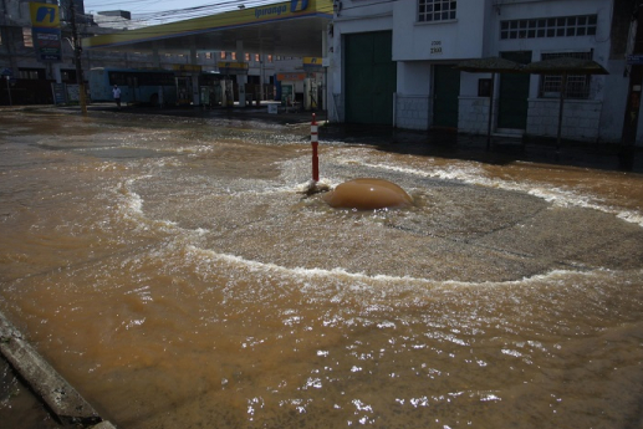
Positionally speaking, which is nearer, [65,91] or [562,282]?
[562,282]

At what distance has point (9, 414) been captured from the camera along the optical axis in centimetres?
285

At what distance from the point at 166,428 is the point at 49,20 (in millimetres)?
47052

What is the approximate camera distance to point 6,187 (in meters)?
8.86

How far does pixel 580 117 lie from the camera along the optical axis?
14.9 meters

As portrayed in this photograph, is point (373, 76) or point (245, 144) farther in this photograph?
point (373, 76)

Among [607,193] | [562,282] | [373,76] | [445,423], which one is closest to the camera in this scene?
[445,423]

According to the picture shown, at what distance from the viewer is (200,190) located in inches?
328

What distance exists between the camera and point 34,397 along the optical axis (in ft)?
9.76

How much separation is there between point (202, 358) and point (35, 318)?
1.65 m

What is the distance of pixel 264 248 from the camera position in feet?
17.8

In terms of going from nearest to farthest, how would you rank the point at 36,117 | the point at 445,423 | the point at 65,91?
the point at 445,423 → the point at 36,117 → the point at 65,91

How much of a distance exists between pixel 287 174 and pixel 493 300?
646 cm

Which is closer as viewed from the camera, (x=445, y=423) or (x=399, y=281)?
(x=445, y=423)

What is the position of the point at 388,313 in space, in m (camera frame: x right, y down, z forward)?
(0.55, 0.80, 3.81)

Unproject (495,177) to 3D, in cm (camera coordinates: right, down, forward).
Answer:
(363, -78, 952)

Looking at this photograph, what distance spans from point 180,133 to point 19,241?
1314cm

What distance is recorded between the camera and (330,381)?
2997 millimetres

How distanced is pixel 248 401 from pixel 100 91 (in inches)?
1757

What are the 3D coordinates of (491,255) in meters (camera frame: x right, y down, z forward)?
(1.88, 0.45, 5.06)

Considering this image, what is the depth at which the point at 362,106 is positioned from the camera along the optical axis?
21.7 meters

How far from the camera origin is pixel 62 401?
9.41ft

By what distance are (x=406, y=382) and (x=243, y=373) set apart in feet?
3.43
